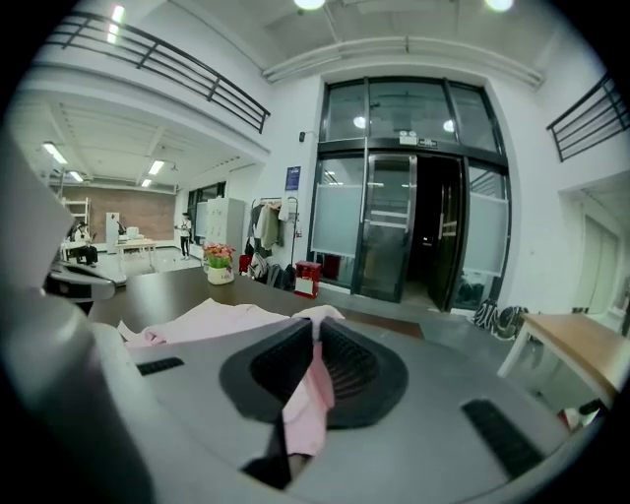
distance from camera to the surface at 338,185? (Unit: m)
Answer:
2.555 m or so.
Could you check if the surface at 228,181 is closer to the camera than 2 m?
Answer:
Nope
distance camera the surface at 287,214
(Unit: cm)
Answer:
About 236.6 cm.
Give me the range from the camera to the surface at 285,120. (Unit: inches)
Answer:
The camera is 99.0 in from the surface at 285,120.
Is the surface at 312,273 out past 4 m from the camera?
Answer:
Nope
